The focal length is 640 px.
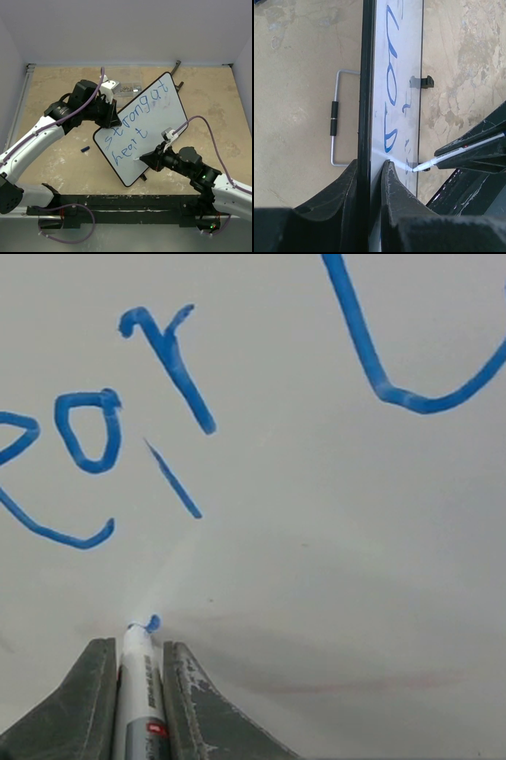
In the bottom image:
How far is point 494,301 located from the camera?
0.423ft

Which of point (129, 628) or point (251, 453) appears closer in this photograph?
point (251, 453)

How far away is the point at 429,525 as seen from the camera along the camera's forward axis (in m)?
0.152

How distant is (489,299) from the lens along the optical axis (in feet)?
0.423

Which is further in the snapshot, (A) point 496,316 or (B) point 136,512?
(B) point 136,512

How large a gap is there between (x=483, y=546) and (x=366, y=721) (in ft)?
0.207

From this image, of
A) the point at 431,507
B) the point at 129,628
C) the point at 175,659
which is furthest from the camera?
the point at 129,628

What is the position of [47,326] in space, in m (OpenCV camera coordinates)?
(-0.048, -0.042, 0.145)

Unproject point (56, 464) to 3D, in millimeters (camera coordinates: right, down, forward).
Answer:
(-52, -11, 162)

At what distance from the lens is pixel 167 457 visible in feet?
0.510

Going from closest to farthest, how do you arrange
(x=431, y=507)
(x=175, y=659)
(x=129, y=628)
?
(x=175, y=659) < (x=431, y=507) < (x=129, y=628)

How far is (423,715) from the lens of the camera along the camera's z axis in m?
0.178

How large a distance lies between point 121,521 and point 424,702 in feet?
0.311

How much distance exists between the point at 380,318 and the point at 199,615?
0.292ft

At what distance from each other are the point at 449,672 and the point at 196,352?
4.07 inches

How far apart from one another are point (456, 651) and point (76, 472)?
0.351 ft

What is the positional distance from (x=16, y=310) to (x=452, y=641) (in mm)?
133

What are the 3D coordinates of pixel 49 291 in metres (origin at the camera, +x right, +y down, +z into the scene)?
(-0.046, -0.049, 0.141)

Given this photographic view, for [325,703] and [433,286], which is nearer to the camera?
[433,286]

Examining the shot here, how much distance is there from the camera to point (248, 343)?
0.140 metres

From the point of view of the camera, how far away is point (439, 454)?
0.145 meters

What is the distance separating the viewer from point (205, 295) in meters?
0.137

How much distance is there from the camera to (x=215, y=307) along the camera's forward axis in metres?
0.137
